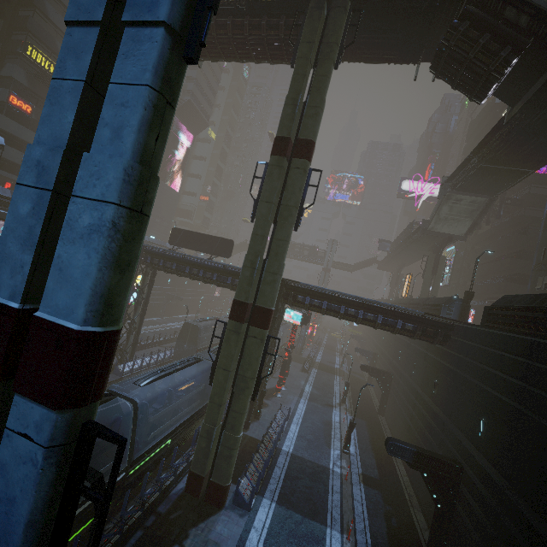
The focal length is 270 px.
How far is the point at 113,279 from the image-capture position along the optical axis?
154 inches

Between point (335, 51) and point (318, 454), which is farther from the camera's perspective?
point (318, 454)

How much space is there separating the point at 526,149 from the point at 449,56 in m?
10.5

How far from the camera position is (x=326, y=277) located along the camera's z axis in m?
73.3

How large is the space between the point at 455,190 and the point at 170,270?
30672 millimetres

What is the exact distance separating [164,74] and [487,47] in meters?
19.7

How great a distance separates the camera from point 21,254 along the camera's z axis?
4074 millimetres

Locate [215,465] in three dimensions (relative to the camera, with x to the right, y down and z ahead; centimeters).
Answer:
(-290, 963, 1373)

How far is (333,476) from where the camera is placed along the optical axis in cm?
1830

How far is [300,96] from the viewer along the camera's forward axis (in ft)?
47.9

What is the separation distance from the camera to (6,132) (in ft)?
105

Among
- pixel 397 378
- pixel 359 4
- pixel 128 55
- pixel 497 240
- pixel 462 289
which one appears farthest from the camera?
pixel 462 289

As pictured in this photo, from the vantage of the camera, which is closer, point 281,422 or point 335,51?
point 335,51

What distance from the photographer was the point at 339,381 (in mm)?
40281

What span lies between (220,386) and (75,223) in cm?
1213

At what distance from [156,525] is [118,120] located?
15.7 m

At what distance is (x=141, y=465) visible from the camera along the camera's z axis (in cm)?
1330

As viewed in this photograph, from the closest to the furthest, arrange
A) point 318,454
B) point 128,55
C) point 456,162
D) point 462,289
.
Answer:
point 128,55 < point 318,454 < point 462,289 < point 456,162

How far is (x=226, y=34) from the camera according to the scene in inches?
781

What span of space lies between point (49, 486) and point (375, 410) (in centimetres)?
3481

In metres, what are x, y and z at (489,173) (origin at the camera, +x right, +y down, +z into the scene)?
(19.90, -9.18, 25.22)

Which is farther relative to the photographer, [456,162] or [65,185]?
[456,162]

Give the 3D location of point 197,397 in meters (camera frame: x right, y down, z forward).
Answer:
(-5.71, 9.28, 20.41)
